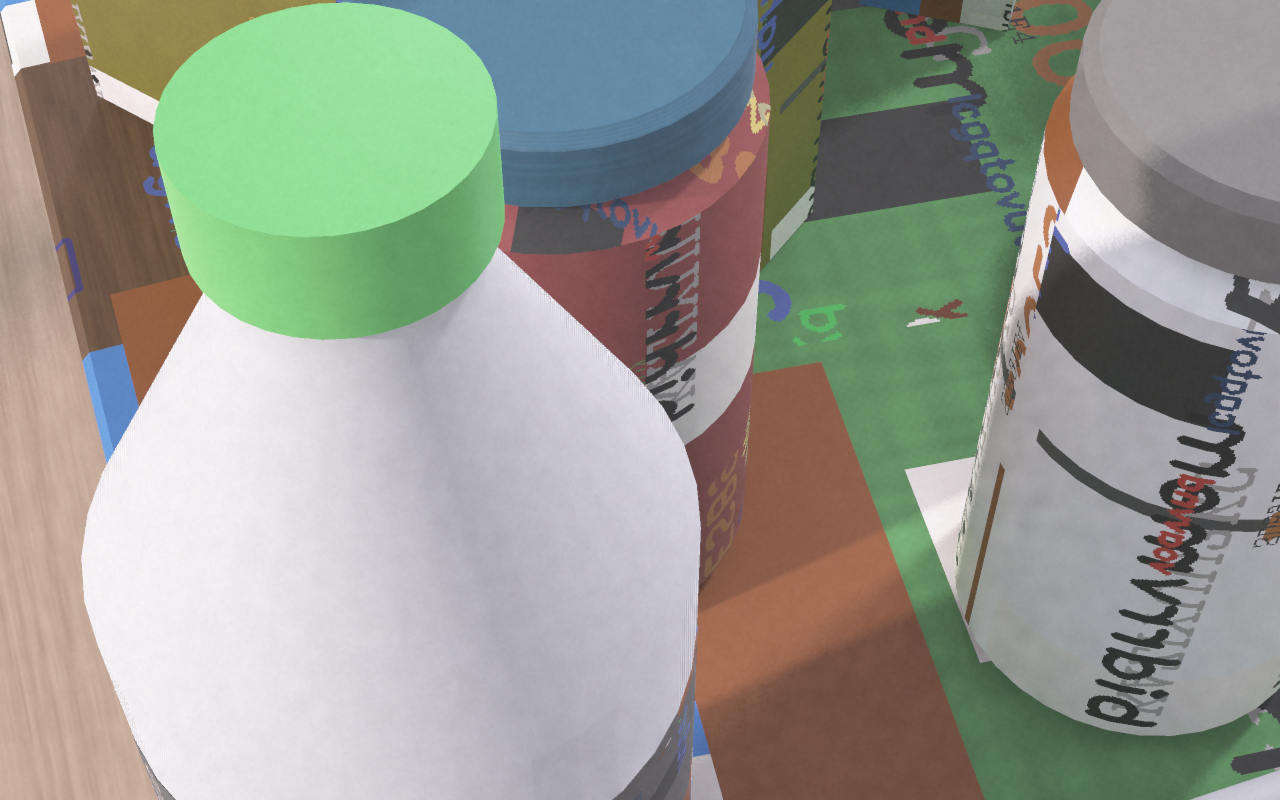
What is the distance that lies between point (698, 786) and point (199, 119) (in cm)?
21.1

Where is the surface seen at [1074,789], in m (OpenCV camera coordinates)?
(0.078, 0.070, 0.356)

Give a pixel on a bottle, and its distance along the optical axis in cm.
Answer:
[383,460], 18.6 cm

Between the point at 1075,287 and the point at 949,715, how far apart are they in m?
0.11

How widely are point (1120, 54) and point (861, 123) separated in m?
0.19

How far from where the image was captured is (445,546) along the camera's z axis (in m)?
0.19

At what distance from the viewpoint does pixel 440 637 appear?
0.637 feet

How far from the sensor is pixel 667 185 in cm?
29.4

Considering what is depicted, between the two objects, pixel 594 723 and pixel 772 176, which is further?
pixel 772 176

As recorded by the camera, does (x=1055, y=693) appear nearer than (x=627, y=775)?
No

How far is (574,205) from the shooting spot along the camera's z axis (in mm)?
287

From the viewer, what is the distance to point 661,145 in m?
0.28

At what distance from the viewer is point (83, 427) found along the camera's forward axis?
1.31 meters

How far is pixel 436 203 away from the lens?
168 mm

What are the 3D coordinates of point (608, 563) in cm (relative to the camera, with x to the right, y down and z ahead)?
(-0.3, 1.7, 20.4)

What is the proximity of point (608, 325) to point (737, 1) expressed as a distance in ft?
0.17

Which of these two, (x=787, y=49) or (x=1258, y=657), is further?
(x=787, y=49)

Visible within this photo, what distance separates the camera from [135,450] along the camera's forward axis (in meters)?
0.21
